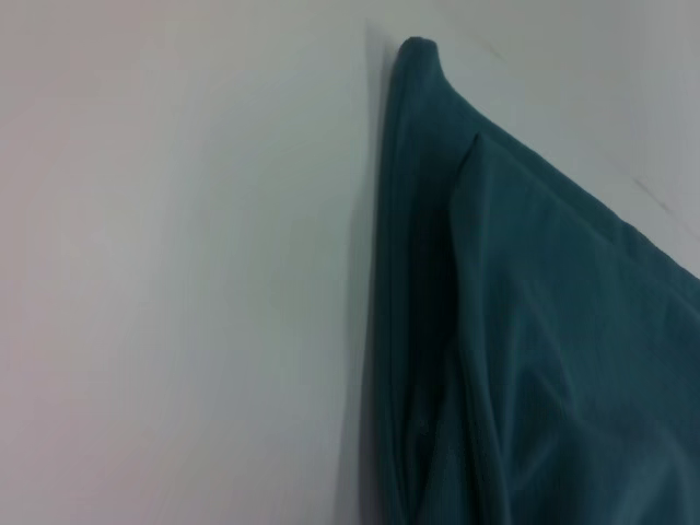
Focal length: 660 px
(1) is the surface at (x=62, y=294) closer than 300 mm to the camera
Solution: Yes.
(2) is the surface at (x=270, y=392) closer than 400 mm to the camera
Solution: Yes.
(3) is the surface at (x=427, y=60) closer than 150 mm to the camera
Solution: No.
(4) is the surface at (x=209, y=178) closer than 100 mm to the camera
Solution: No.
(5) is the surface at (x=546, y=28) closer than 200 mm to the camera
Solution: No.
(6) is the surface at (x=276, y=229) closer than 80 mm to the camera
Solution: No.
